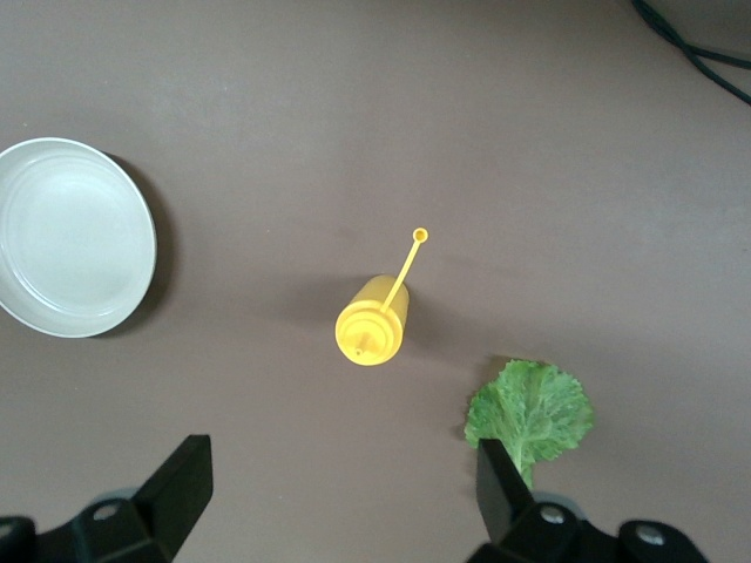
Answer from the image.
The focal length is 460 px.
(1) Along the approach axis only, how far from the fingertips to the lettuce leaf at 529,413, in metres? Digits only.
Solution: 0.265
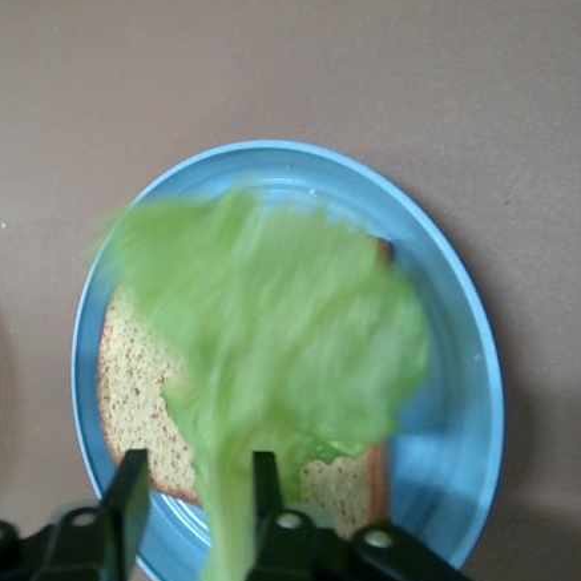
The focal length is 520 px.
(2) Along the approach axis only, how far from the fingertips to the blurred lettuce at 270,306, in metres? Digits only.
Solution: 0.028
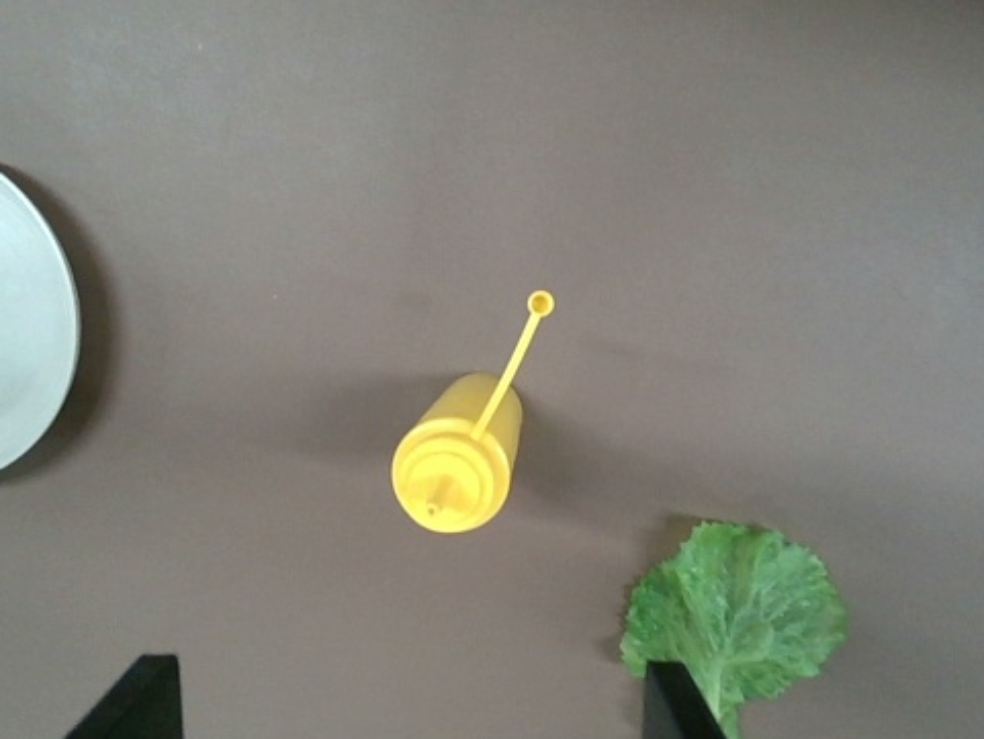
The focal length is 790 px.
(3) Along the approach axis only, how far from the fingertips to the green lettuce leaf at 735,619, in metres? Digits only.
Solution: 0.263
